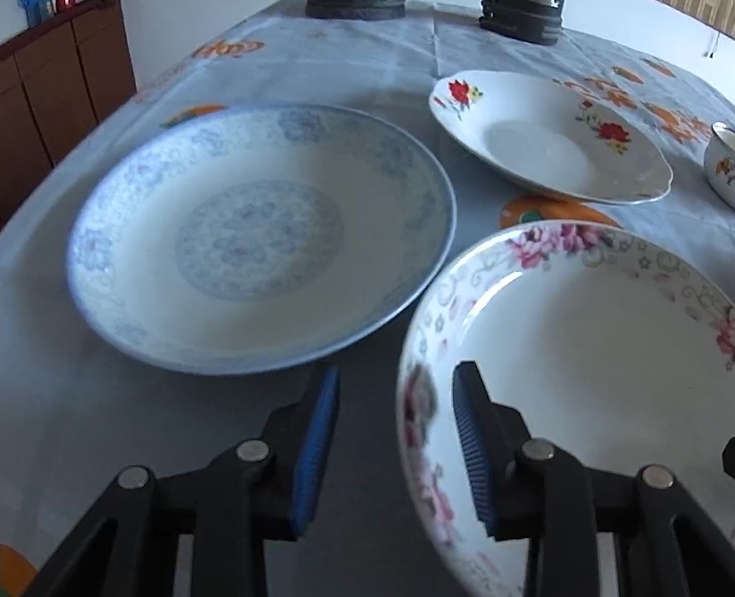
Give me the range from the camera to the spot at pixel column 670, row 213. 9.0 in
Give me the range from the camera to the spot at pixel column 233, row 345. 5.8 in
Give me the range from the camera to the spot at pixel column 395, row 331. 6.5 in
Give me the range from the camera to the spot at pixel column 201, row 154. 8.5 in
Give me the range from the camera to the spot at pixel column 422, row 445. 4.4 in
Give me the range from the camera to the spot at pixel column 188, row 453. 5.0 in
